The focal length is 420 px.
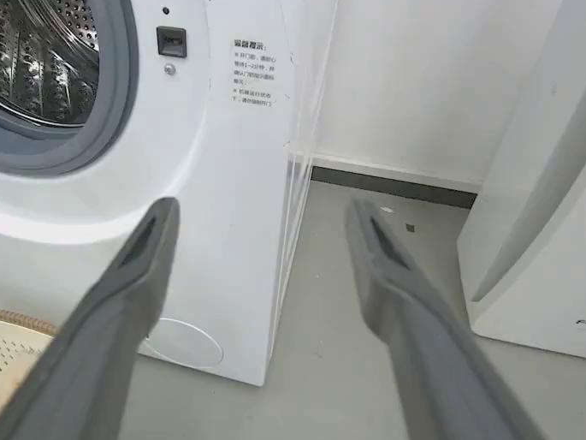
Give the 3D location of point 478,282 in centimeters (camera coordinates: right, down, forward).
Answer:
(28.5, 9.5, 68.4)

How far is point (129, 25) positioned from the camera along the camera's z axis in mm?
301

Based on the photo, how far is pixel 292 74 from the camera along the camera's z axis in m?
0.28

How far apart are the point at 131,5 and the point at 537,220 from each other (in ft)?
1.78

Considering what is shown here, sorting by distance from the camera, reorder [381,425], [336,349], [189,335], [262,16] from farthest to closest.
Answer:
[336,349] → [381,425] → [189,335] → [262,16]

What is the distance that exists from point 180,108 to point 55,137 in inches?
8.78

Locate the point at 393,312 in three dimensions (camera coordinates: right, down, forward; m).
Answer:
(0.019, 0.018, 0.085)

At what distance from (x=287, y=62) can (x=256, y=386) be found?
48.6 cm

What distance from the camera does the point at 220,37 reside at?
274 millimetres

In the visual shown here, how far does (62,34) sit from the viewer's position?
0.61m

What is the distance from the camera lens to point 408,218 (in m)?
0.92

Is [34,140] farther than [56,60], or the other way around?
[56,60]

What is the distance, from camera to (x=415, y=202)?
0.96 metres

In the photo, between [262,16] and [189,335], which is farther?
[189,335]

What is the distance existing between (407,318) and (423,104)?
79.9cm

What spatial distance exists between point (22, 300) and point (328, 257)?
51.5 centimetres

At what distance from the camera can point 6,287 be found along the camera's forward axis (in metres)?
0.55

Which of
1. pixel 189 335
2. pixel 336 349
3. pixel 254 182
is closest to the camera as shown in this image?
pixel 254 182

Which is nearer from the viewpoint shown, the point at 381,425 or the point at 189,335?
the point at 189,335

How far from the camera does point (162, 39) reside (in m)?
0.30

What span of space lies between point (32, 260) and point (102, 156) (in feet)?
0.67

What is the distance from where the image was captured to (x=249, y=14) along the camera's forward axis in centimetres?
26.1

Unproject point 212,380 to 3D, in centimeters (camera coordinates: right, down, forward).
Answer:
(-11.7, 23.0, 61.7)
